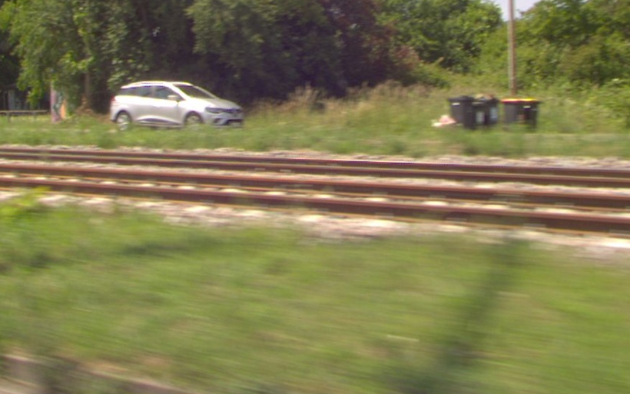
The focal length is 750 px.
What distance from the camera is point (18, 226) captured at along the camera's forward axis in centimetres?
648

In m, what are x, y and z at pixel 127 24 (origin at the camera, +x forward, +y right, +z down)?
(25.17, -6.46, -5.69)

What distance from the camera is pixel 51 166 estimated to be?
1156 centimetres

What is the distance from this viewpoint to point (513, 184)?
9363mm

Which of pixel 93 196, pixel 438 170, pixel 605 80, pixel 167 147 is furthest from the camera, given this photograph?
pixel 605 80

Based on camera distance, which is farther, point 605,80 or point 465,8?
point 465,8

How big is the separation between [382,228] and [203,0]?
1860 centimetres

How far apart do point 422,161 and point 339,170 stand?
227cm

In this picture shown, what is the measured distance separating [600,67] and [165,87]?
19891 millimetres

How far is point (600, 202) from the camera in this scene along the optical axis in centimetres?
747

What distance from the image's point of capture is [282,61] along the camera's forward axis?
84.4ft

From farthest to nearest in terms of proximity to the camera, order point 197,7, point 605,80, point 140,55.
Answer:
point 605,80, point 140,55, point 197,7

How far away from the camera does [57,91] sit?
31254 mm

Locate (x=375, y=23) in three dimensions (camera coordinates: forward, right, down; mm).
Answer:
(30660, 2462, -6857)

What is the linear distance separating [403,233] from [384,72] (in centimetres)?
2632

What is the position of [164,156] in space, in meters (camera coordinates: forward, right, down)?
(13.56, -2.75, -0.71)

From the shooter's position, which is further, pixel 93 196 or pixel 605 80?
pixel 605 80

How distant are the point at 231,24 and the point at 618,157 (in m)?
14.5

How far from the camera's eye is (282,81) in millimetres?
27322

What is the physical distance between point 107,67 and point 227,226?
2075 centimetres

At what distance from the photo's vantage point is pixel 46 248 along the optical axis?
592 cm

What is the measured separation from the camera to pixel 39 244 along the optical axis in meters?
6.19

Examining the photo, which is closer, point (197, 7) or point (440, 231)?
point (440, 231)
